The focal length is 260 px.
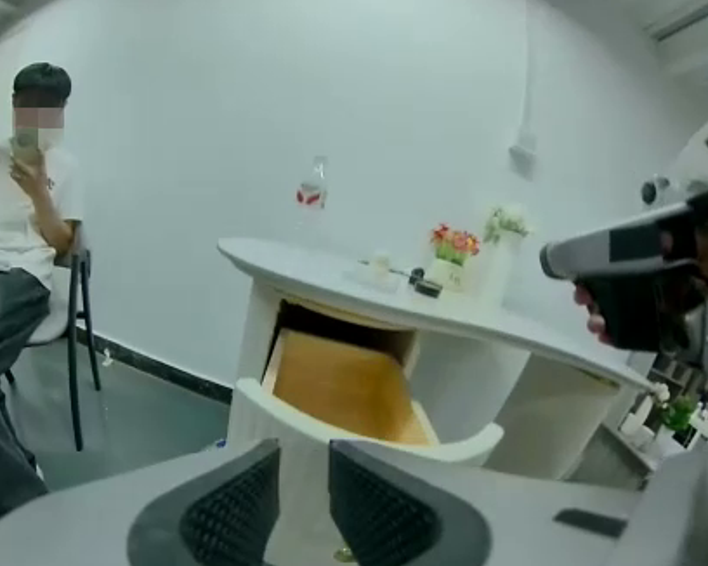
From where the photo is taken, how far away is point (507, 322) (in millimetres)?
547

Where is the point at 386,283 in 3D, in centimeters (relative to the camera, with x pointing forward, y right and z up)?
(41.0, 5.0, -0.1)

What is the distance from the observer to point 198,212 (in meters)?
0.875

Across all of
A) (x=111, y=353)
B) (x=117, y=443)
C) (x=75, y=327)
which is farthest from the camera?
(x=111, y=353)

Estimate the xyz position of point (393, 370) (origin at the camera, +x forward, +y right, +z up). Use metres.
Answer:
(0.456, 0.073, -0.155)

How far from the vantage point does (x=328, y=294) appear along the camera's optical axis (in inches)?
12.09

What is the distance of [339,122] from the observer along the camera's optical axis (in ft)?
2.799

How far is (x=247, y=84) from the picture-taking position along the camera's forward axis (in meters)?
0.809

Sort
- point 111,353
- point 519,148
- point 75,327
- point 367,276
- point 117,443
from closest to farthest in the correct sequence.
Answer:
point 367,276, point 75,327, point 117,443, point 519,148, point 111,353

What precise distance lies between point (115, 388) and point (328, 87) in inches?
59.24

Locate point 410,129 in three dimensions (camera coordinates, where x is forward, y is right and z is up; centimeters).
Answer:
(86.8, 20.8, 53.2)

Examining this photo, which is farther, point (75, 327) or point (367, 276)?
point (75, 327)

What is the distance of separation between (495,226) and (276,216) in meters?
0.757

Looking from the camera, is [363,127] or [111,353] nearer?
[363,127]

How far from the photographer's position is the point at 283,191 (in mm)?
881

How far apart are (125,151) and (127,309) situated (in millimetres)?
723

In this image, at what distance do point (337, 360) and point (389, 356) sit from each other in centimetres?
10.0

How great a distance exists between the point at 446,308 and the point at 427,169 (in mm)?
644

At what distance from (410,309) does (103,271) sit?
1.354m

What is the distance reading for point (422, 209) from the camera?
91.1 cm

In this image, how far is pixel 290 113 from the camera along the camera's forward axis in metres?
0.839

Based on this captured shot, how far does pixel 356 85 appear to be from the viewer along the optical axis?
835mm
